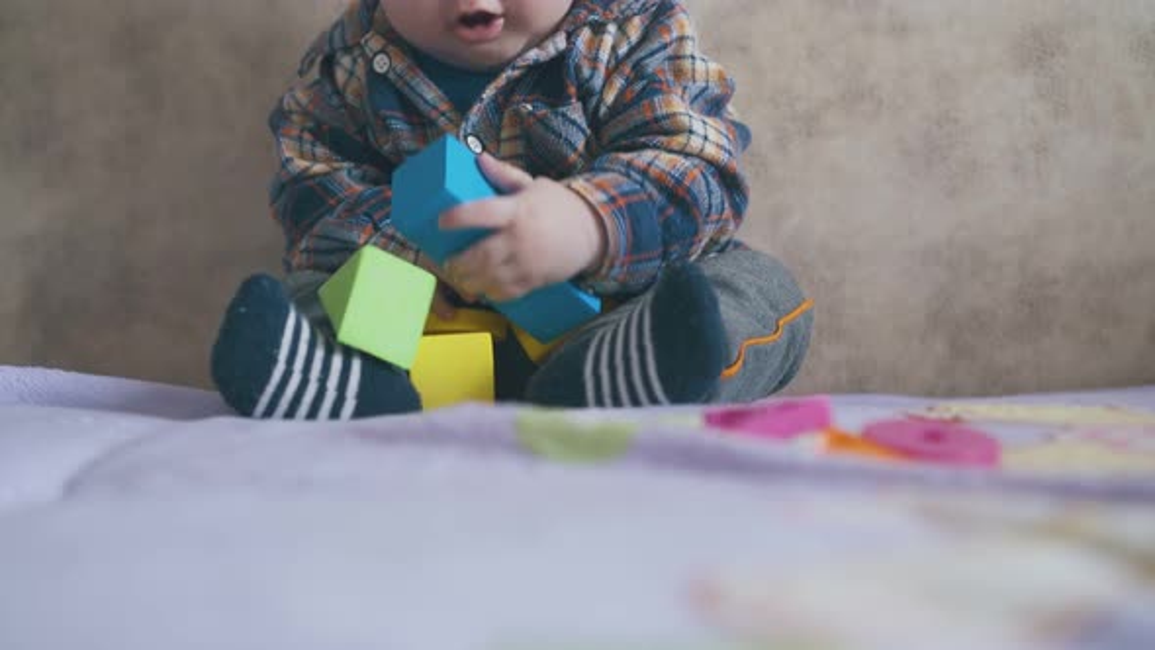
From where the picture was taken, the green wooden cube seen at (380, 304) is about 737 millimeters away.
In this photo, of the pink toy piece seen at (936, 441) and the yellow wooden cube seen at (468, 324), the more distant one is the yellow wooden cube.
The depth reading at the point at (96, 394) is 774 millimeters.
